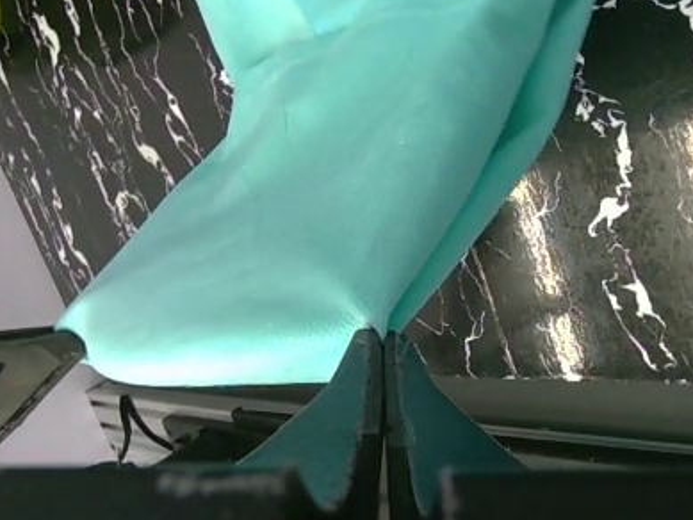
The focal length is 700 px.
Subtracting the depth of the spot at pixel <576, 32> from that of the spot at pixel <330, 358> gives -73 millimeters.
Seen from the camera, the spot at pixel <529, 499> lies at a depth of 33 millimeters.
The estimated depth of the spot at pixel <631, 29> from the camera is 241 millimeters.
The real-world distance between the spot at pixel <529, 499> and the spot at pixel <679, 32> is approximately 240 millimeters.
